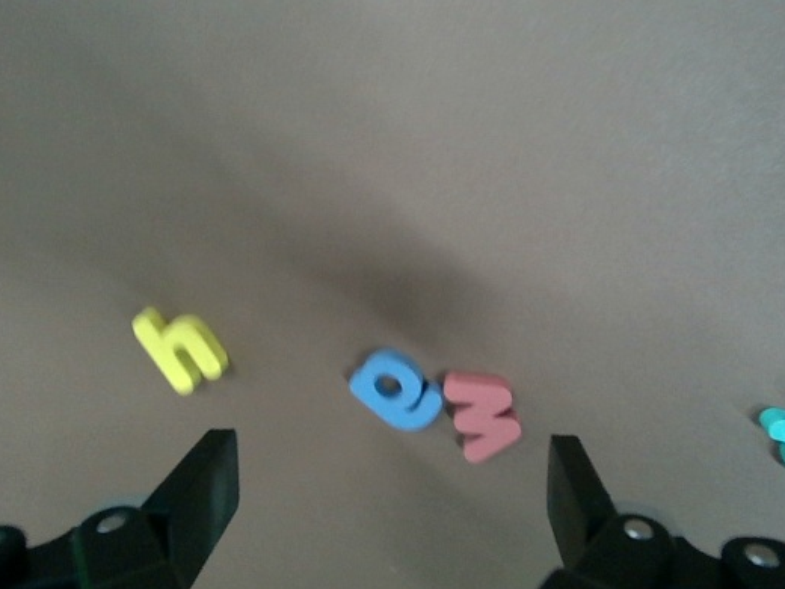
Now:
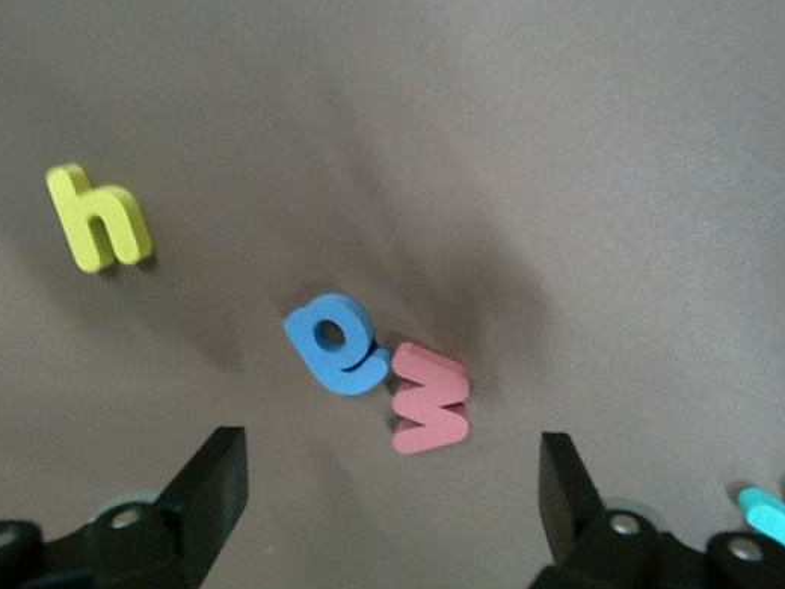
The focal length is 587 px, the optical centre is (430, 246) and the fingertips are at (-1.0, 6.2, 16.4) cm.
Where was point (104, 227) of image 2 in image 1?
[188, 352]
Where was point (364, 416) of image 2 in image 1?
[435, 441]
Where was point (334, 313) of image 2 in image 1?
[387, 367]
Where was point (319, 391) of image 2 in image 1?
[391, 432]
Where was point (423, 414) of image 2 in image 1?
[481, 426]
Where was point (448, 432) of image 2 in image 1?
[505, 435]
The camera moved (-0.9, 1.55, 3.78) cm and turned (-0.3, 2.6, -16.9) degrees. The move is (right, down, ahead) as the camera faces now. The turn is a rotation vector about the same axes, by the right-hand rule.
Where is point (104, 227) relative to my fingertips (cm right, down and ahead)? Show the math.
Same point in image 1: (188, 352)
Lens distortion: small
With the camera's turn undone = (188, 352) rotated by (0.3, -2.6, 16.9) degrees = (136, 271)
Parallax in y = 271 − 227 = 44 px
Pixels from centre = 271 − 246 = 25 px
Depth = (focal length × move down − pixels from centre × move ahead) ÷ parallax = (587 × 1.55 − 25 × 3.78) ÷ 44 = (909.85 − 94.5) ÷ 44 = 815.35 ÷ 44 = 18.5 cm
Right of the camera = (x − centre x) × depth ÷ focal length = (104 − 430) × 18.5 ÷ 587 = -10.3 cm
Down from the camera = (y − centre y) × depth ÷ focal length = (227 − 246) × 18.5 ÷ 587 = -0.6 cm
Offset = (right, down, depth) − fingertips = (-10.3, -0.6, 18.5) − (-1.0, 6.2, 16.4) = (-9.3, -6.8, 2.1) cm
Between the fingers? no
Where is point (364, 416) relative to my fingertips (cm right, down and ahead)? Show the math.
Same point in image 1: (435, 441)
Lens distortion: small
With the camera's turn undone = (435, 441) rotated by (0.3, -2.6, 16.9) degrees = (352, 427)
Parallax in x = 352 − 364 = -12 px
Pixels from centre = 352 − 430 = -78 px
Depth = (focal length × move right − pixels from centre × move ahead) ÷ parallax = (587 × (-0.9) − (-78) × 3.78) ÷ (-12) = (-528.3 − (-294.84)) ÷ (-12) = -233.46 ÷ (-12) = 19.5 cm
Right of the camera = (x − centre x) × depth ÷ focal length = (364 − 430) × 19.5 ÷ 587 = -2.2 cm
Down from the camera = (y − centre y) × depth ÷ focal length = (416 − 246) × 19.5 ÷ 587 = 5.6 cm
Offset = (right, down, depth) − fingertips = (-2.2, 5.6, 19.5) − (-1.0, 6.2, 16.4) = (-1.2, -0.6, 3.1) cm
Between the fingers? no
